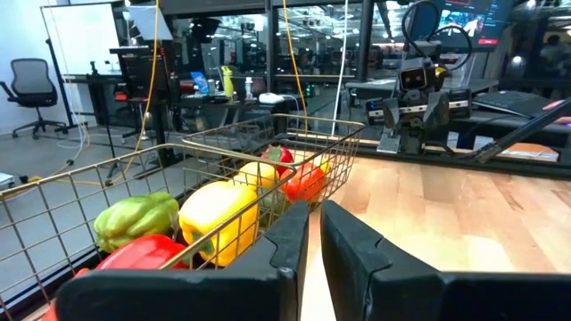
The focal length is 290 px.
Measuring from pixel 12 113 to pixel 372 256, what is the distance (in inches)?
196.30

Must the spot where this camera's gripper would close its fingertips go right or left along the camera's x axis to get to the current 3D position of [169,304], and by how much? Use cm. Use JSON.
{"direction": "left", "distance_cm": 2.5}

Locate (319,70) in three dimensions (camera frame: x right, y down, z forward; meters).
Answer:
(0.388, -1.132, 3.523)

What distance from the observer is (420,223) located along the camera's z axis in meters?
0.44

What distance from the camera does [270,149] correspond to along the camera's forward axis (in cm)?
59.5

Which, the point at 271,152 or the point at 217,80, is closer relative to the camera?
the point at 271,152

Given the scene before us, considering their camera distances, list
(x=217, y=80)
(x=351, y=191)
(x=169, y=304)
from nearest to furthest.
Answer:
(x=169, y=304) < (x=351, y=191) < (x=217, y=80)

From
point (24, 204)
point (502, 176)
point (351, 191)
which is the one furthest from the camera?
point (24, 204)

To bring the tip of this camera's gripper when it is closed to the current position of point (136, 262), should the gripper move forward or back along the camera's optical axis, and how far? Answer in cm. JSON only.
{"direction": "forward", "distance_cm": 14.0}

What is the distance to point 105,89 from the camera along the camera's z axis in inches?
129.09

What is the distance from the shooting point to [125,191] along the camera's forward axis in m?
2.50

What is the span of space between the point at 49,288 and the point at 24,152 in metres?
4.07

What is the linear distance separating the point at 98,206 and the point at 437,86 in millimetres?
2515

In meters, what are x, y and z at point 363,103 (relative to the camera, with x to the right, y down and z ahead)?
(0.302, -0.239, 1.154)

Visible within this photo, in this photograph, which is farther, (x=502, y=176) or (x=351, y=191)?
(x=502, y=176)

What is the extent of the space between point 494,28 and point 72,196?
307.7 cm

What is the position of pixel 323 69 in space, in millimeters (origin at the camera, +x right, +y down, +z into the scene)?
(430, -1138, 3509)

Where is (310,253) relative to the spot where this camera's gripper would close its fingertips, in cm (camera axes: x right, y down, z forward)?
(2.0, 10.0, 27.0)

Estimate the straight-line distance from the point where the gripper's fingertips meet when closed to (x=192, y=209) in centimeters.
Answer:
20.7

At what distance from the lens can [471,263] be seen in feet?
1.17

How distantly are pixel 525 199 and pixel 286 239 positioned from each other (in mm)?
627

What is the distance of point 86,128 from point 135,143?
2.864ft

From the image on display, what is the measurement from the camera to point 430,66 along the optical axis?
0.52 meters

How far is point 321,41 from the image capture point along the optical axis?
3.39 meters

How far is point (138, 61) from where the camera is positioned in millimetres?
2060

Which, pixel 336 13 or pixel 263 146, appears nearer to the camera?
pixel 263 146

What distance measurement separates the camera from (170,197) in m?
0.37
